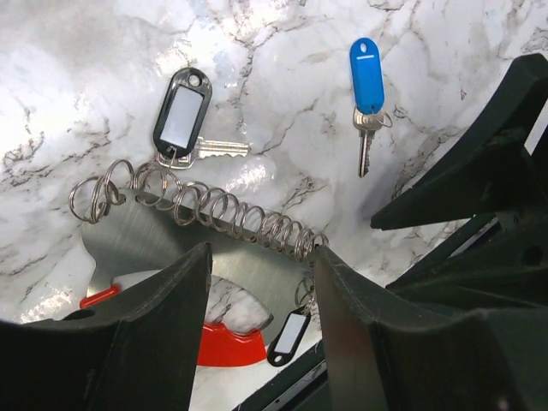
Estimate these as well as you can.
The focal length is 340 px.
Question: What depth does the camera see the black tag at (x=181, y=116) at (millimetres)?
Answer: ~178 millimetres.

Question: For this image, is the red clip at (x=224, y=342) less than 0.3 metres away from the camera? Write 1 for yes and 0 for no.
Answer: 1

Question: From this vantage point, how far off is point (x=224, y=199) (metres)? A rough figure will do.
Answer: ~0.20 metres.

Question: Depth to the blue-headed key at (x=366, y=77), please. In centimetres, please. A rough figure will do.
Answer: ~22 centimetres.

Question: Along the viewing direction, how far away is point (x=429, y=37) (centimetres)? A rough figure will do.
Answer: ~24 centimetres.

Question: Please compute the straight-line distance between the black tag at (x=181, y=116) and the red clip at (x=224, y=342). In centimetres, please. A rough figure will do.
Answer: ~14 centimetres.

